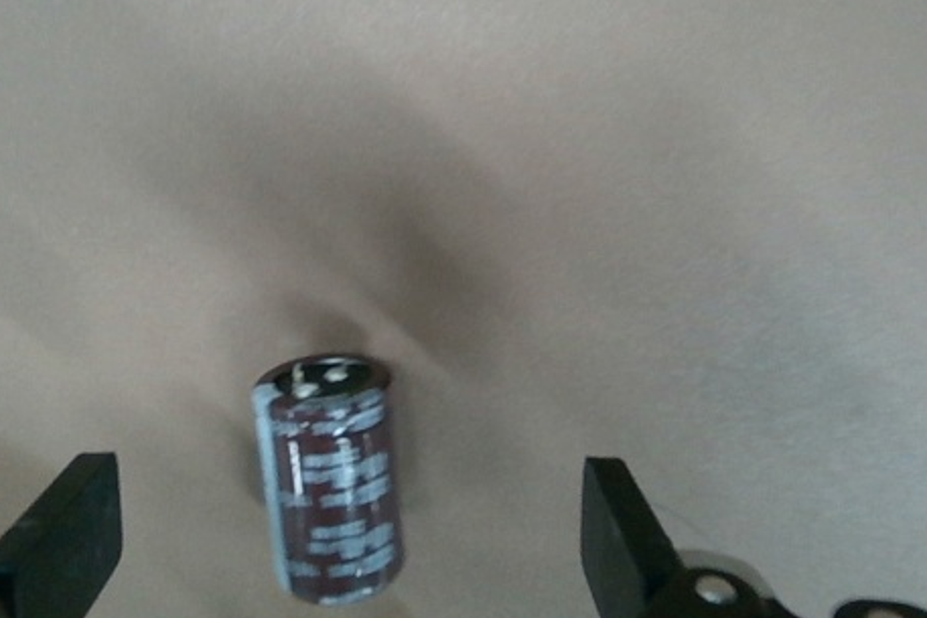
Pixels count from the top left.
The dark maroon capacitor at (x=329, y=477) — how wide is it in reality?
2.7 cm
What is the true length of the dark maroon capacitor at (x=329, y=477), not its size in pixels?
5.3 cm
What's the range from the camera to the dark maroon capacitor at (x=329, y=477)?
16.2 cm
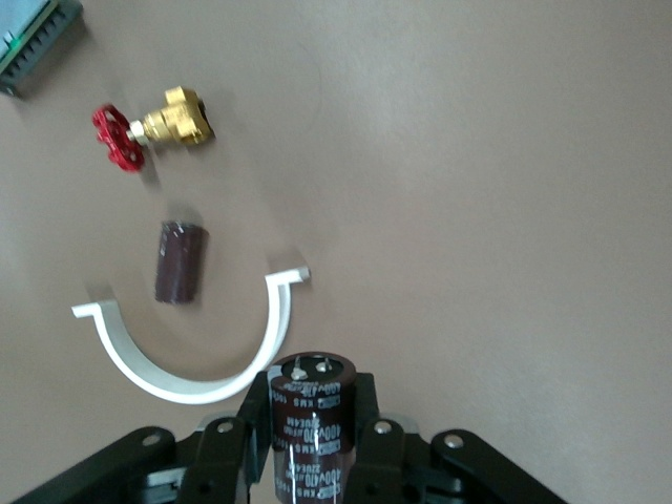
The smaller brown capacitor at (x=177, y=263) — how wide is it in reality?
3.6 cm
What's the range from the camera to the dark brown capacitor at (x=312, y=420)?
12.8 cm
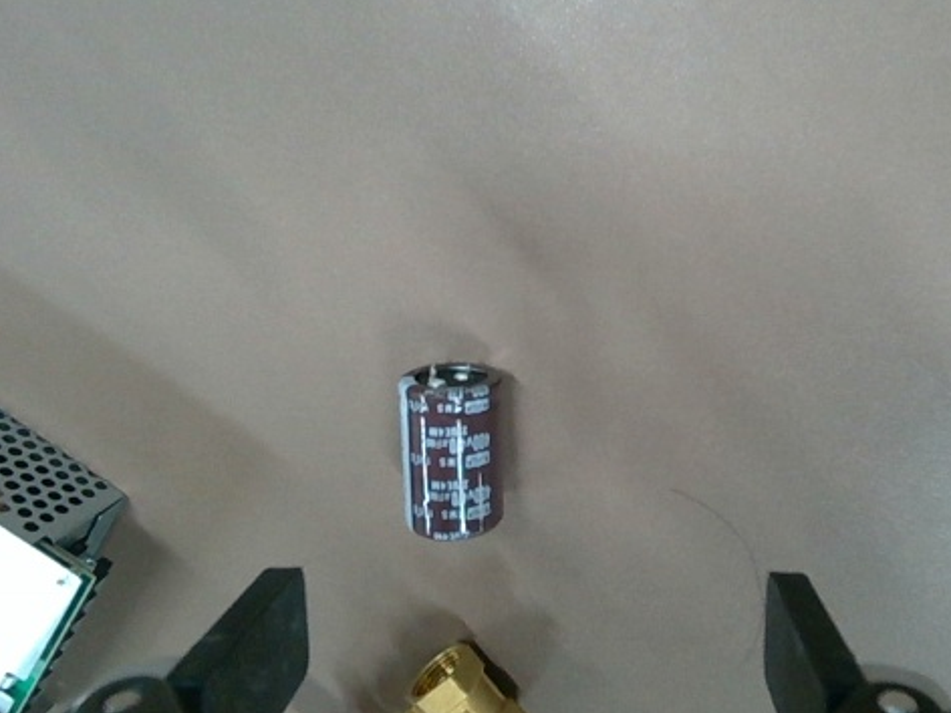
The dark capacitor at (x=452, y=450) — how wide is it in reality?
2.8 cm
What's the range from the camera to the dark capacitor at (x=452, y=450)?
22.1 cm
